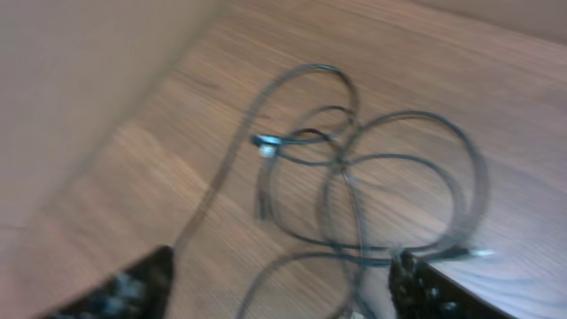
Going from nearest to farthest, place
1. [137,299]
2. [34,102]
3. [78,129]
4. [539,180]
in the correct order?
[137,299] < [539,180] < [34,102] < [78,129]

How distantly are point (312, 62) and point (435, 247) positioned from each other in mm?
288

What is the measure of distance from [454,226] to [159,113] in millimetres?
433

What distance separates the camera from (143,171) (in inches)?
16.70

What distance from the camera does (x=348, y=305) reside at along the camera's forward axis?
289 millimetres

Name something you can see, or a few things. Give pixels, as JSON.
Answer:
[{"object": "cables", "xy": [340, 160]}]

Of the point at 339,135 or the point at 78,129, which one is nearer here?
the point at 339,135

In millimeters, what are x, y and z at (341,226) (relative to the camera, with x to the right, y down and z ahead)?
(63, 74, 320)

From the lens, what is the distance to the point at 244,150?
392 mm

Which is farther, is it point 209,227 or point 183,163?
point 183,163

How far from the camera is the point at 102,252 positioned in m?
0.39

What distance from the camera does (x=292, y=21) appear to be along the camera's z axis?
1.513 feet

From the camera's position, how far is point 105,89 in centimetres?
42.6

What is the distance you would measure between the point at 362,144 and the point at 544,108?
197 mm

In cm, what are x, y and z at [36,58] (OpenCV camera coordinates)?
(-29.9, -12.4, 34.4)

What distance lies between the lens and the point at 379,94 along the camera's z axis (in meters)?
0.37

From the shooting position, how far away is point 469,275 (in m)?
0.27

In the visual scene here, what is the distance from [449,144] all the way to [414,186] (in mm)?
64
